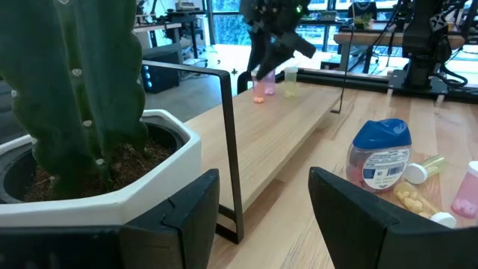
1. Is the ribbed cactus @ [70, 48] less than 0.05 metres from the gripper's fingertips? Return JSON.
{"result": false}
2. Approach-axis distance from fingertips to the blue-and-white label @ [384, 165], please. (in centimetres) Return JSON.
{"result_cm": 16.3}
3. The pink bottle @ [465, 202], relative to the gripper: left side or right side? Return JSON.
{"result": "right"}
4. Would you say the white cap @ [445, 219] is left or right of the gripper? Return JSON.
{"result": "right"}
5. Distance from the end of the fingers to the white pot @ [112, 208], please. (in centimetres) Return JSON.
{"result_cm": 7.5}
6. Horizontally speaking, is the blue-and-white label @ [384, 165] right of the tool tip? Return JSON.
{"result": true}
